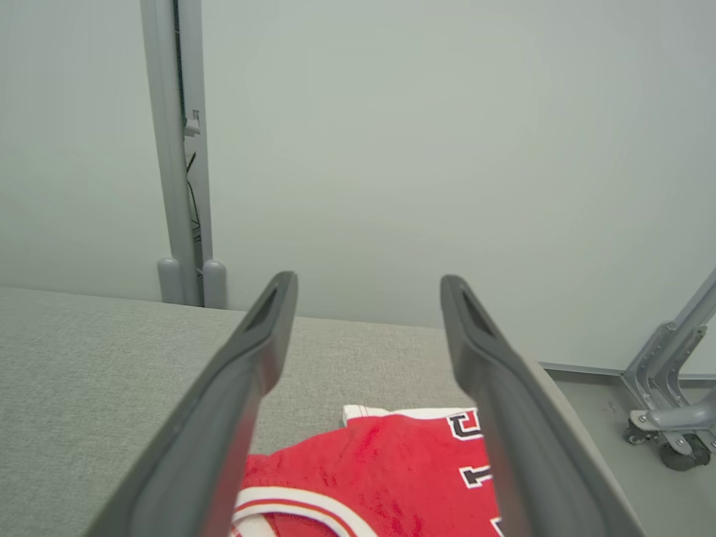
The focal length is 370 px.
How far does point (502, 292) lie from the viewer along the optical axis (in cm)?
72.8

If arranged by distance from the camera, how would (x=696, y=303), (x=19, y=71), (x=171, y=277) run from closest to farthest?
(x=19, y=71) < (x=171, y=277) < (x=696, y=303)

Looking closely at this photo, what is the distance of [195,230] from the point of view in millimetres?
665

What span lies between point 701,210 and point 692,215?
0.019 meters

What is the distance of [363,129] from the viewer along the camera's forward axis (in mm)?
560

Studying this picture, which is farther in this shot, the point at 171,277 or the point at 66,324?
the point at 171,277

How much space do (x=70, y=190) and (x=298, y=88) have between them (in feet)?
1.333

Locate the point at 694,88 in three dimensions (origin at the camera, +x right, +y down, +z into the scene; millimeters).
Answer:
(538, -288, 535)

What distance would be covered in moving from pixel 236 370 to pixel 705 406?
1.048 metres

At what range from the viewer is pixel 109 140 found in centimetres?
55.5

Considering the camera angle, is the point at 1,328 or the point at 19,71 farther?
the point at 19,71

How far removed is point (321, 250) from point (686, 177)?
67.5 cm

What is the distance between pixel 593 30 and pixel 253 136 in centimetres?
52.0

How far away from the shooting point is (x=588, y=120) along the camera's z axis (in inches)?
22.02

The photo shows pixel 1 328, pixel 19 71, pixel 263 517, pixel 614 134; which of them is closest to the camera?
pixel 263 517

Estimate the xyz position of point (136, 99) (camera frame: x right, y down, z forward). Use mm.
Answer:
(-320, -244, 527)

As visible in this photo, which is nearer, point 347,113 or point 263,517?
point 263,517

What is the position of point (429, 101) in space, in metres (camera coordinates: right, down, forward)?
(0.108, -0.252, 0.541)

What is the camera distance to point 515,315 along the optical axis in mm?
760

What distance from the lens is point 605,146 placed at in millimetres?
582

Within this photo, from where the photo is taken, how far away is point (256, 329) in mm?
85

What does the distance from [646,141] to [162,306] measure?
767mm

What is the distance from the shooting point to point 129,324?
14.54 inches
